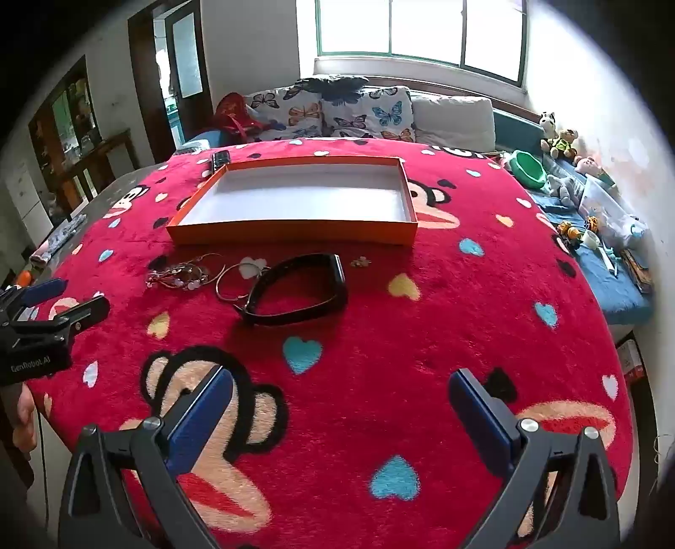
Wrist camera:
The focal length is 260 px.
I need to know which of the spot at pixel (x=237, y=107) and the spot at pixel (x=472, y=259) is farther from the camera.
The spot at pixel (x=237, y=107).
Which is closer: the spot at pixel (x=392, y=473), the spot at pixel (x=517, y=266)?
The spot at pixel (x=392, y=473).
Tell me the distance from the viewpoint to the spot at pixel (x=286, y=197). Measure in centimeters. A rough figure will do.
Around 34 cm.
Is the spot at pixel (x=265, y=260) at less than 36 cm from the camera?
Yes.
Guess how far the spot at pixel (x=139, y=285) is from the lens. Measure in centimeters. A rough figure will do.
Around 25 cm.
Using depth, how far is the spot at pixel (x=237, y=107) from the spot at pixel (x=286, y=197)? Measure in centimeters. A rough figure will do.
Around 160 cm.
